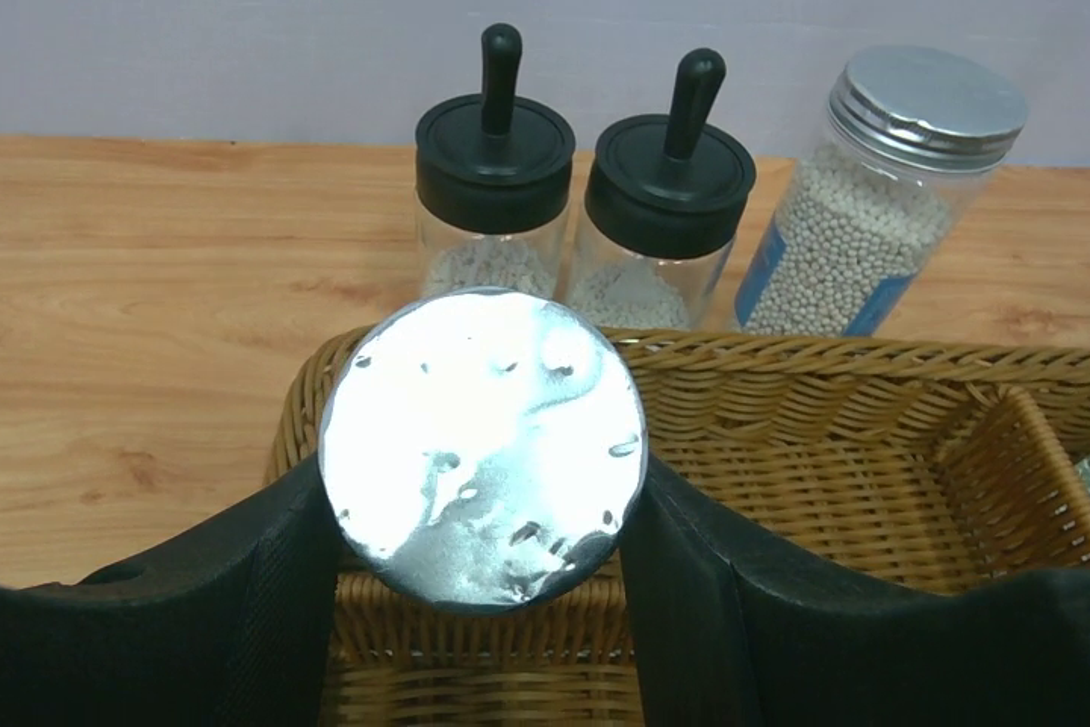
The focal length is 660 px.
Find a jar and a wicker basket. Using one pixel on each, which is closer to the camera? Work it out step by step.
Jar: at (927, 117), depth ≈ 19.9 cm
Wicker basket: at (886, 447), depth ≈ 29.0 cm
Depths: 19.9 < 29.0
Answer: jar
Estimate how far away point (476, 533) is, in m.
0.100
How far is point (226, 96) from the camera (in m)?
0.396
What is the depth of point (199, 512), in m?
0.264
